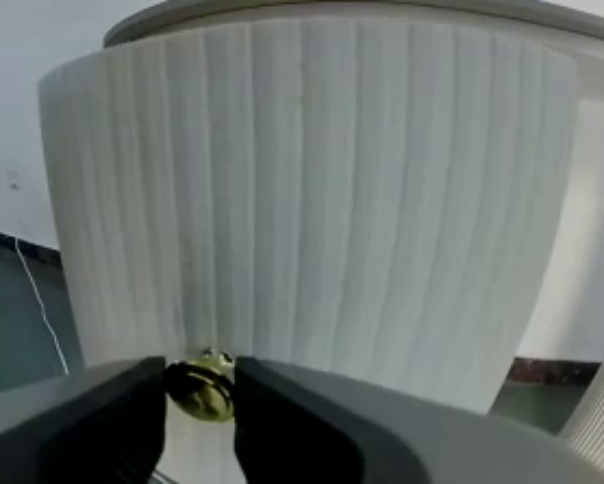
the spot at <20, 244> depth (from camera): 47.4 inches
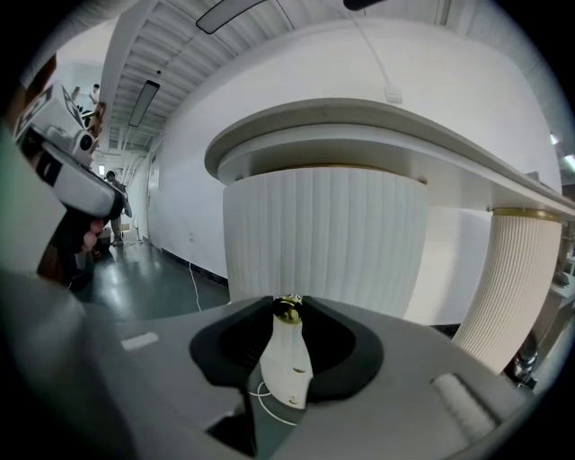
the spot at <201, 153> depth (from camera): 42.2 inches
